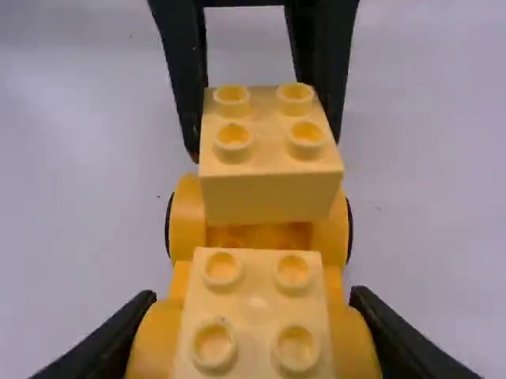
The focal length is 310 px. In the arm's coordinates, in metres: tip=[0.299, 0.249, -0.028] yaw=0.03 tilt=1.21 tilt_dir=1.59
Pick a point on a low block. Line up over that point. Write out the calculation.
Low block: at (253, 304)
Going straight down, the gripper lands at: (256, 306)
Gap right in the image ≈ 0.000 m
Gap up in the image ≈ -0.011 m
Image right, in the arm's axes = (cos(yaw), sin(yaw)) = (cos(0.03), sin(0.03)) = (1.000, 0.030)
Image up, in the arm's axes = (-sin(yaw), cos(yaw)) = (-0.030, 1.000)
Move = gap right * image right + gap up * image up = 0.000 * (1.000, 0.030) + (-0.011) * (-0.030, 1.000) = (0.000, -0.011) m
Target = tip + move = (0.299, 0.249) + (0.000, -0.011) = (0.299, 0.238) m
Distance to move = sqrt(0.000^2 + (-0.011)^2) = 0.011 m
Already lined up (within 0.02 m)? 0.011 < 0.02, so yes
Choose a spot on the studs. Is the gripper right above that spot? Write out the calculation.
Studs: at (234, 138)
Going straight down, the gripper lands at: (256, 306)
Gap right in the image ≈ -0.005 m
Gap up in the image ≈ 0.023 m
Image right, in the arm's axes = (cos(yaw), sin(yaw)) = (cos(0.03), sin(0.03)) = (1.000, 0.030)
Image up, in the arm's axes = (-sin(yaw), cos(yaw)) = (-0.030, 1.000)
Move = gap right * image right + gap up * image up = -0.005 * (1.000, 0.030) + 0.023 * (-0.030, 1.000) = (-0.006, 0.023) m
Target = tip + move = (0.299, 0.249) + (-0.006, 0.023) = (0.293, 0.272) m
Distance to move = sqrt((-0.006)^2 + 0.023^2) = 0.024 m
Lined up (within 0.02 m)? 0.024 >= 0.02, so no
